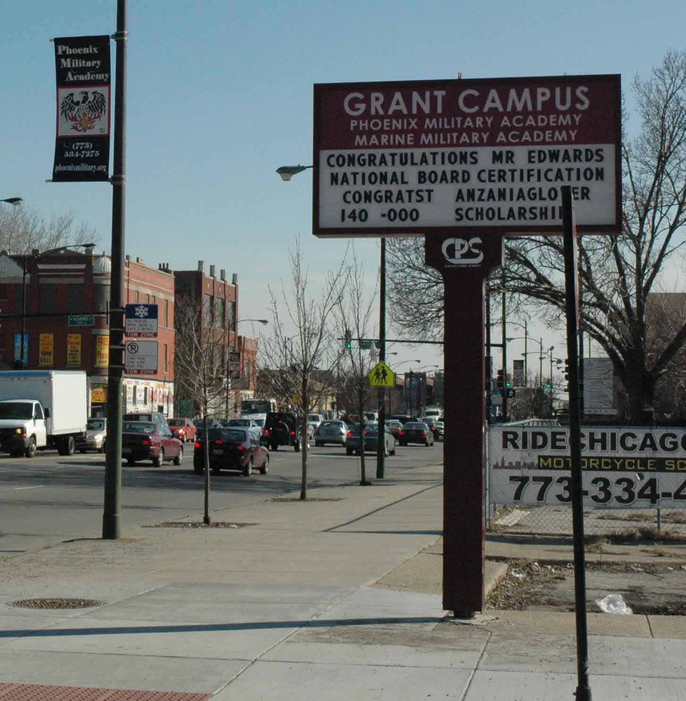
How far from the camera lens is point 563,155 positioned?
8.71 meters

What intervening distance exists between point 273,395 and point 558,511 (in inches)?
484

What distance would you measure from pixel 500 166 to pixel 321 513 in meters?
11.4

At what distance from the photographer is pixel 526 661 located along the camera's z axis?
6.89m

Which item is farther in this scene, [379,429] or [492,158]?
[379,429]

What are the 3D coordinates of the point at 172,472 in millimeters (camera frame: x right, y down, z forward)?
(-5424, 3877, 32188)

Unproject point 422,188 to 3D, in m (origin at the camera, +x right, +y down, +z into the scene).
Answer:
(0.70, -1.42, 8.87)

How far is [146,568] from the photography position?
37.4 feet

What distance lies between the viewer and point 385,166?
29.5ft

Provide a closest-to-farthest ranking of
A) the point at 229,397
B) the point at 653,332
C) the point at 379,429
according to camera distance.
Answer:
the point at 229,397 → the point at 379,429 → the point at 653,332

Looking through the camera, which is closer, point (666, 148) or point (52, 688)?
point (52, 688)

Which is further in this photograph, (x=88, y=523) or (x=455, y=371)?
(x=88, y=523)

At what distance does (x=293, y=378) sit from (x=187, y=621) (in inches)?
611

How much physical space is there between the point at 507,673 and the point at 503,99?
15.9 ft

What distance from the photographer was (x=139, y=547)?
44.3 feet

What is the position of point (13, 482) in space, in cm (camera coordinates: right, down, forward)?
(-841, 336, 2581)

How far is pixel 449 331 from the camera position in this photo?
8586 mm

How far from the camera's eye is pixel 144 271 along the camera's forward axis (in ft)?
243

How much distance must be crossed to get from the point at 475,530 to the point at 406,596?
1523 mm

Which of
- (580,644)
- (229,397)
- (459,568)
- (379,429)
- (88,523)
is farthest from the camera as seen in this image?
(379,429)

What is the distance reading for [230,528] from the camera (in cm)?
1605

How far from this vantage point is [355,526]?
16312 mm

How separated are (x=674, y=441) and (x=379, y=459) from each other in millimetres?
17703
